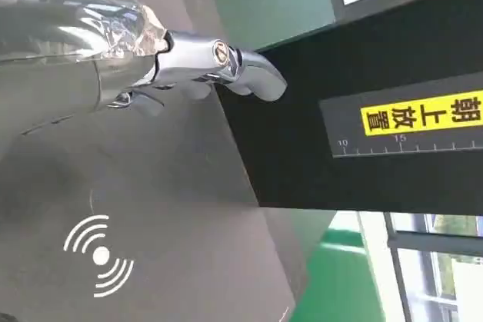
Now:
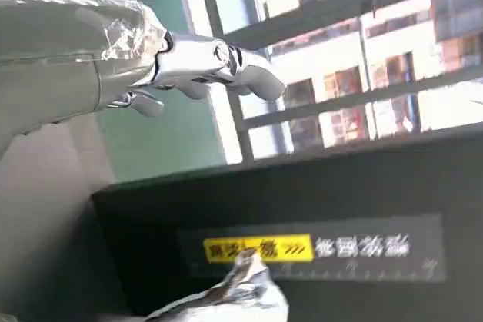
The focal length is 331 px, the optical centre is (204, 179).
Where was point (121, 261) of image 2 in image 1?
[246, 147]
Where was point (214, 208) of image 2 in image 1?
[381, 62]
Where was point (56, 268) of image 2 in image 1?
[183, 152]
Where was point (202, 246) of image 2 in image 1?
[358, 116]
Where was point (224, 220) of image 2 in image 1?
[395, 78]
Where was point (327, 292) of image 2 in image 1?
out of view
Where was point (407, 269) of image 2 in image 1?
out of view
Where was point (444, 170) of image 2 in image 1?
out of view
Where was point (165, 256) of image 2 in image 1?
[304, 135]
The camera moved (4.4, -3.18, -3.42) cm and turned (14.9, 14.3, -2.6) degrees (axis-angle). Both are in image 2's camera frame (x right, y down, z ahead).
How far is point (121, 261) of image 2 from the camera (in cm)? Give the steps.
Match in image 1: (246, 147)
Lens distortion: small
With the camera's turn undone = (246, 147) rotated by (-14.9, -14.3, 2.6) degrees = (162, 234)
Disparity in x = 162 - 121 = 41 px
Pixels from centre = 162 - 204 = -42 px
Depth = (focal length × move right - pixels from centre × move ahead) / disparity = (331 × 4.4 - (-42) × (-3.42)) / 41 = (1456.4 - 143.64) / 41 = 1312.76 / 41 = 32.0 cm
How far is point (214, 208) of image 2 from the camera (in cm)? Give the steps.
Match in image 1: (381, 62)
Lens distortion: small
With the camera's turn undone = (381, 62) rotated by (-14.9, -14.3, 2.6) degrees = (282, 164)
Disparity in x = 282 - 214 = 68 px
Pixels from centre = 282 - 204 = 78 px
Depth = (focal length × move right - pixels from centre × move ahead) / disparity = (331 × 4.4 - 78 × (-3.42)) / 68 = (1456.4 - (-266.76)) / 68 = 1723.16 / 68 = 25.3 cm
